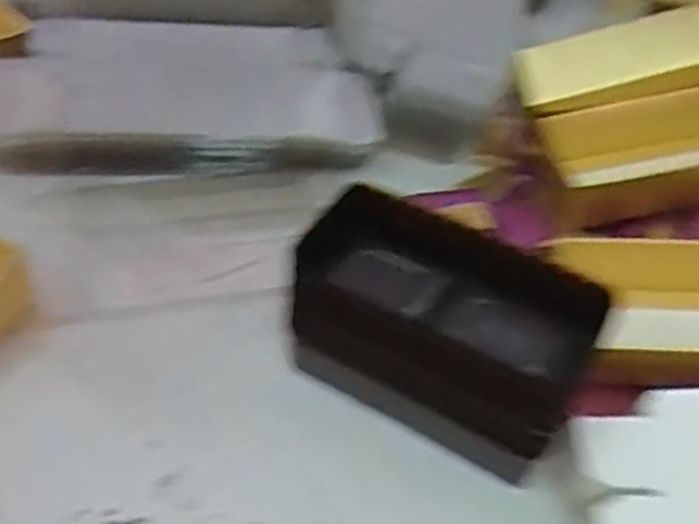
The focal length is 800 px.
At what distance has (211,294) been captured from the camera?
360 mm

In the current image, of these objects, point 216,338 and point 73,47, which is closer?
point 216,338

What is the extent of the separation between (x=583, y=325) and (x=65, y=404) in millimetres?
205

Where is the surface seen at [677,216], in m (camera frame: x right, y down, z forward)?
(0.164, -0.023, 0.403)

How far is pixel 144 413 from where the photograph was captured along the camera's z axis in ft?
1.05

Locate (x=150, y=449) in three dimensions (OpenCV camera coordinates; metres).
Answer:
(-0.077, 0.073, 0.309)

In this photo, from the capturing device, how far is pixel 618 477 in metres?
0.29

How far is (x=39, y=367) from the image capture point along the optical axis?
33.5 centimetres

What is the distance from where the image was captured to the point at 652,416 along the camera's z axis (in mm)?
307

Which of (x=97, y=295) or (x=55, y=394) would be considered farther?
(x=97, y=295)

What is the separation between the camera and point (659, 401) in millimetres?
311

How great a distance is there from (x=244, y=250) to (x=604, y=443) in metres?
0.18

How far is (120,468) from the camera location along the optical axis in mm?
302

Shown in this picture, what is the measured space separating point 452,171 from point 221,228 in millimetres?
136

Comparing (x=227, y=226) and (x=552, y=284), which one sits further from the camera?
(x=227, y=226)

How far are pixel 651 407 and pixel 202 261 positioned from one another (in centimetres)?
20.3

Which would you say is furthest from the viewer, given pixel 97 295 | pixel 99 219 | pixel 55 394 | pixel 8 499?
pixel 99 219

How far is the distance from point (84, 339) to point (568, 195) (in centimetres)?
23.3

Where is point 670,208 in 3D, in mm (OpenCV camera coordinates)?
(157, -26, 396)

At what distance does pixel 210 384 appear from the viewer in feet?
1.09

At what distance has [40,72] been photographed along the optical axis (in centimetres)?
43.4

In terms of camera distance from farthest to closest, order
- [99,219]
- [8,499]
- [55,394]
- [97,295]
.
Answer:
[99,219], [97,295], [55,394], [8,499]

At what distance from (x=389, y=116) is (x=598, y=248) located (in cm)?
14.5
